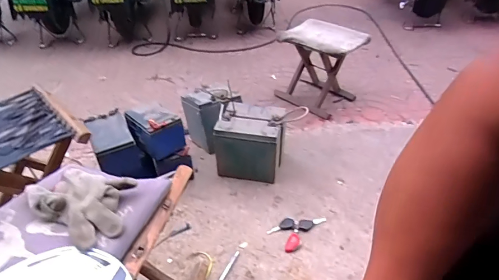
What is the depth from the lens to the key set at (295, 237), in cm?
89.3
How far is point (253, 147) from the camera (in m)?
0.964
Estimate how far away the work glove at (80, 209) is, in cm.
52.7
